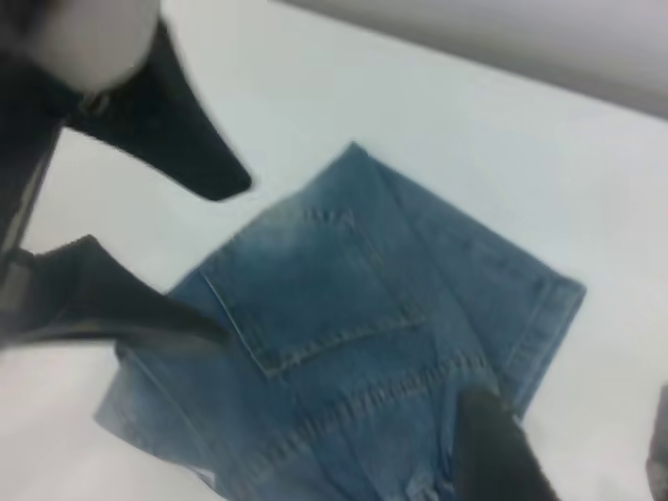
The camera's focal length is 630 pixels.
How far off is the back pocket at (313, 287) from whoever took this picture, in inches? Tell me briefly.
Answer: In this image, the depth of the back pocket at (313, 287) is roughly 18.7 in.
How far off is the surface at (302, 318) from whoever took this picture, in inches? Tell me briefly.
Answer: In this image, the depth of the surface at (302, 318) is roughly 18.4 in.
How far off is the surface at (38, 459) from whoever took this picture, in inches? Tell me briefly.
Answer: In this image, the depth of the surface at (38, 459) is roughly 18.6 in.
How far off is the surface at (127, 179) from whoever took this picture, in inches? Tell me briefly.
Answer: In this image, the depth of the surface at (127, 179) is roughly 22.4 in.
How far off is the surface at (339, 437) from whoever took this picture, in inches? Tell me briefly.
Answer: In this image, the depth of the surface at (339, 437) is roughly 16.8 in.
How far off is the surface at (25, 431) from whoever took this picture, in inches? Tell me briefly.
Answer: In this image, the depth of the surface at (25, 431) is roughly 19.0 in.
